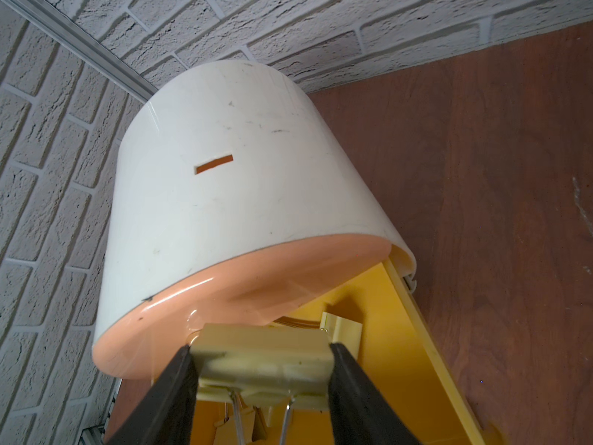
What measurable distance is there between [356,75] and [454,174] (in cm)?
21.8

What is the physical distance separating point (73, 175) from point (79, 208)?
0.062 metres

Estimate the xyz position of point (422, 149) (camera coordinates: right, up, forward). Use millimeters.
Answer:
(153, 85, 332)

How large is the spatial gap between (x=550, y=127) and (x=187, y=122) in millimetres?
341

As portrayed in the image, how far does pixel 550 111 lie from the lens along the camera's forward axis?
0.283 meters

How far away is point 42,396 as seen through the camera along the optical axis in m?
0.428

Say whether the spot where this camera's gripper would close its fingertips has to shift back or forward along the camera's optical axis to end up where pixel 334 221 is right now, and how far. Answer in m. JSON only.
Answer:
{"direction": "forward", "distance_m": 0.031}

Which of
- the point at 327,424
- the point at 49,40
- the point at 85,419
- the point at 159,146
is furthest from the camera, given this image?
the point at 85,419

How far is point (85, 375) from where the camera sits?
48.7 centimetres

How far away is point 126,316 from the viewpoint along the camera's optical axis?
0.109 meters

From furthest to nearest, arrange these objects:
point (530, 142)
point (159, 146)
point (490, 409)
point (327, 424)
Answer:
point (530, 142)
point (490, 409)
point (327, 424)
point (159, 146)

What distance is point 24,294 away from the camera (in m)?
0.393

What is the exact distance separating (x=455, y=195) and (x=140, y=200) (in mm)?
309

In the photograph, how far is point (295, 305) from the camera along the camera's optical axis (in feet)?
0.496

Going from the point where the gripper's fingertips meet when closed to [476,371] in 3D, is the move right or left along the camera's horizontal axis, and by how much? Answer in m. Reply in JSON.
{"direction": "right", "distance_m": 0.170}

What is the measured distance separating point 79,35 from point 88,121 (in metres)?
0.150

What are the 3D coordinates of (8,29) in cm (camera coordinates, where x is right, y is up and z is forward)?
(-48.2, 30.2, 35.2)

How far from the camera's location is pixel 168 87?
18.2 centimetres

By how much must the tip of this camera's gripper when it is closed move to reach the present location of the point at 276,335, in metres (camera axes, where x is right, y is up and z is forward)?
(0.004, 0.011, -0.004)

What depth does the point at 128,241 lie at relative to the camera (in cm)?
13.3

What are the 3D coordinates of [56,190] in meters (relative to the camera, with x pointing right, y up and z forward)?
(-0.461, 0.056, 0.421)

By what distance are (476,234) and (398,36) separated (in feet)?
0.851

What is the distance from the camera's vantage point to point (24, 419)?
1.339 feet

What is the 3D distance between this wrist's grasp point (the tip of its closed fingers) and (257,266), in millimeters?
35

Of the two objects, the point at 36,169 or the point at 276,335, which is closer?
the point at 276,335

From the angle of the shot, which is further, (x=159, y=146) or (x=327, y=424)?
(x=327, y=424)

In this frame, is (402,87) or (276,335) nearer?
(276,335)
